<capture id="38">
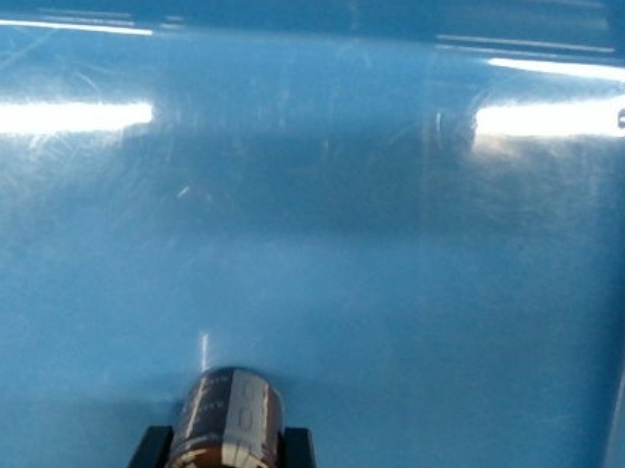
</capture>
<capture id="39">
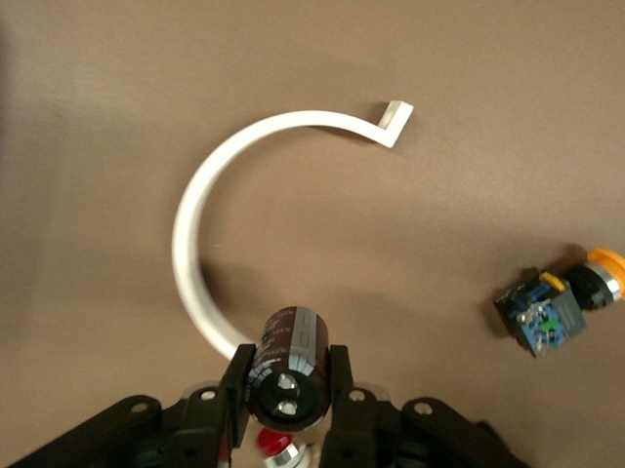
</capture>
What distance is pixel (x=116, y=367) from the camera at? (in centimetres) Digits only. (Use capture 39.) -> 24.1
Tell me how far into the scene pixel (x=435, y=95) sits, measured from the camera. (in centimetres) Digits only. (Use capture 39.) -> 22.3
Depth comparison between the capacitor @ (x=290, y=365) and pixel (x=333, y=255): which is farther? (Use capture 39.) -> pixel (x=333, y=255)
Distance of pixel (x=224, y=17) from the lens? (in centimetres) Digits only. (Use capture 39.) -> 20.6
